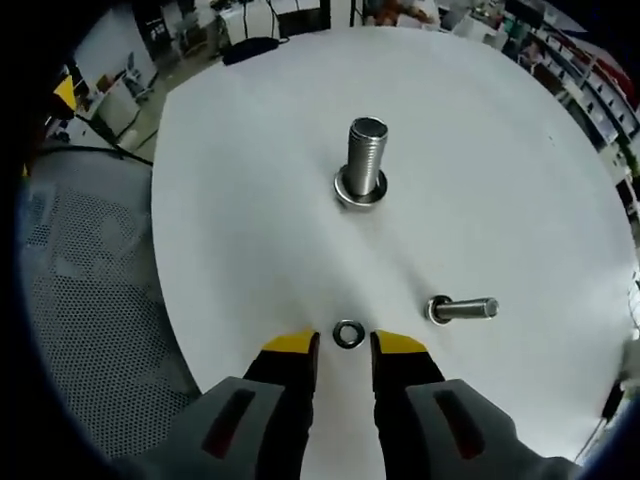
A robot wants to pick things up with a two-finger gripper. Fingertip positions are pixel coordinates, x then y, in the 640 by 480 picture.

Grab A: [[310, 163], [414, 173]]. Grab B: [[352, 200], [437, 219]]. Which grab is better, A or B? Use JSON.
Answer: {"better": "A", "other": "misses"}

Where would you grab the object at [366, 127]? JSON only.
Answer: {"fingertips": [[323, 160], [403, 172]]}

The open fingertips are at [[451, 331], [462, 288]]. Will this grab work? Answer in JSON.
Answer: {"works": true}

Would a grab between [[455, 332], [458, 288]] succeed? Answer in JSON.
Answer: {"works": true}

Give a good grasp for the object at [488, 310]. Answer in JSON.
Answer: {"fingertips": [[457, 338], [459, 282]]}

